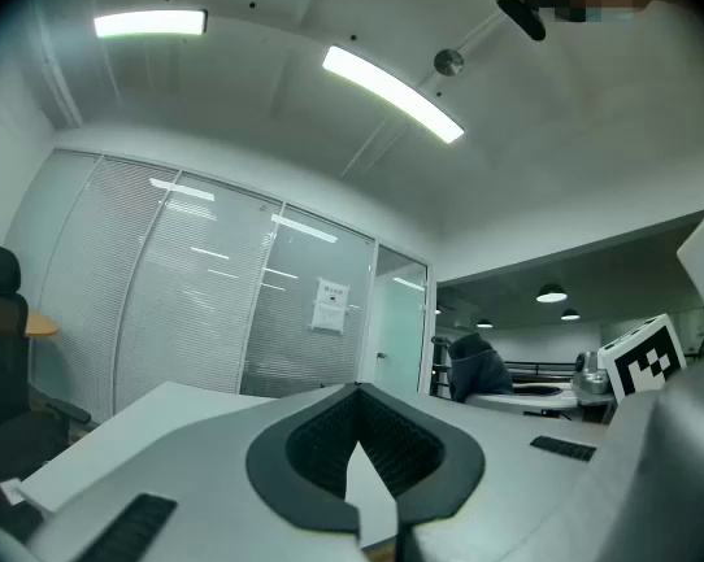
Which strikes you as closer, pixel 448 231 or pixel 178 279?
pixel 178 279

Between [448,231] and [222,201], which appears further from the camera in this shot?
[448,231]

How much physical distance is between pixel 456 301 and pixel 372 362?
3297 millimetres

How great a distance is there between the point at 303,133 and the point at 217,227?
180.4cm

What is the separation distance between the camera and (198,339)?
1334 millimetres

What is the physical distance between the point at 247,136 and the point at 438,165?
2704 mm

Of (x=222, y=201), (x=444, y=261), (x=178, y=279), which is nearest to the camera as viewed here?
(x=178, y=279)

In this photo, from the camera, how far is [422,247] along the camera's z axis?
292.4 cm

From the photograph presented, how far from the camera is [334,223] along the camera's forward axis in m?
2.215

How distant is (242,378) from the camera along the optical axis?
142.4 cm

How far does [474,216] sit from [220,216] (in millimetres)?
3178

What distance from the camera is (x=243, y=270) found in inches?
64.58

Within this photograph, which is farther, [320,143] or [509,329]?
[509,329]

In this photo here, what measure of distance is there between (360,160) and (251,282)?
224.4 cm

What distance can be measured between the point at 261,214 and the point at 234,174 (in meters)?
0.591

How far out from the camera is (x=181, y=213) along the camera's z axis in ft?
4.801

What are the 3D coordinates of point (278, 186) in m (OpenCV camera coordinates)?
(-0.812, -1.060, 2.013)

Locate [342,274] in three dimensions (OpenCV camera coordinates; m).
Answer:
(-0.106, -0.072, 2.139)

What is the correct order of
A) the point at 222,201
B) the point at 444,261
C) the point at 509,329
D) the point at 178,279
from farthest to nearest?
the point at 509,329 → the point at 444,261 → the point at 222,201 → the point at 178,279

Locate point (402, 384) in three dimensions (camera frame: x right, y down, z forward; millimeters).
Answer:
(741, 1537, 2630)

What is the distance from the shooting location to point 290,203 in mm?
1987

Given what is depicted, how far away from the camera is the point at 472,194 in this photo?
2.648m

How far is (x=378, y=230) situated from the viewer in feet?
8.381
